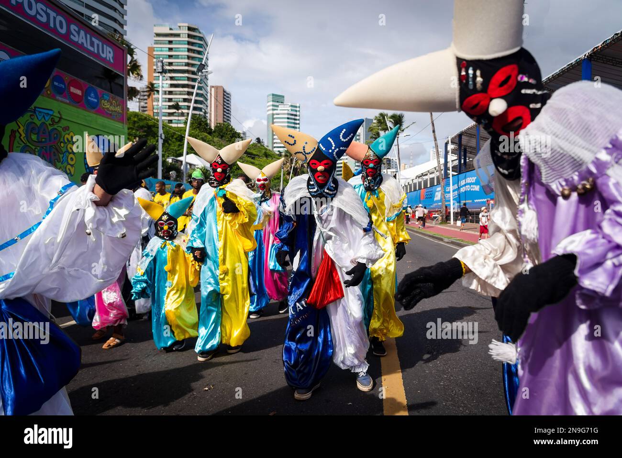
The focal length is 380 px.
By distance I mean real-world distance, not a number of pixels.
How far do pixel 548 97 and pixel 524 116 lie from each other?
0.36 ft

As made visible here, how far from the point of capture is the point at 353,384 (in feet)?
10.8

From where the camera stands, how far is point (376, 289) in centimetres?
415

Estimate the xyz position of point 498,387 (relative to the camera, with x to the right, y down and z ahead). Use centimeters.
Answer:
(150, 127, 305)

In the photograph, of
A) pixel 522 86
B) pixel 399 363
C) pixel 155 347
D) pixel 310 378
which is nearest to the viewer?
pixel 522 86

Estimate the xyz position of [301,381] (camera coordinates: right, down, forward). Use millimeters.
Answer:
(-74, 1204, 3014)

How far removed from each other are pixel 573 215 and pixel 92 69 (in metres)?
10.7

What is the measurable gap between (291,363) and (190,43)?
87646mm

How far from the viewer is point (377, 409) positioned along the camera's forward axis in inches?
110

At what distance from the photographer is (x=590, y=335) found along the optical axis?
1.22 meters

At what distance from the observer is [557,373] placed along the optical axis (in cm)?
131

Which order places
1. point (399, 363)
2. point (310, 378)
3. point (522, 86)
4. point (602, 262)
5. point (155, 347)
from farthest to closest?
1. point (155, 347)
2. point (399, 363)
3. point (310, 378)
4. point (522, 86)
5. point (602, 262)

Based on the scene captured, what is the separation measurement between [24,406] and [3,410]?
98mm

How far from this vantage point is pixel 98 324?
4.45m

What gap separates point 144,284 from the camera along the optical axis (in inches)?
168

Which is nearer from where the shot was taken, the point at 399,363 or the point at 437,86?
the point at 437,86

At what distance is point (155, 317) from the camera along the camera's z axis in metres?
4.25

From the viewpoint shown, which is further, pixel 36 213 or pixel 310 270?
pixel 310 270

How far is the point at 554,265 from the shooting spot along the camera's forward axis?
111cm

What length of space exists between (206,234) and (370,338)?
213cm

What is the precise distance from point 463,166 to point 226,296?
3614 centimetres

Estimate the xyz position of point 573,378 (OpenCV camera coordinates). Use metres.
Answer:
(0.87, 0.49, 1.26)

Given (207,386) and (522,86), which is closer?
(522,86)
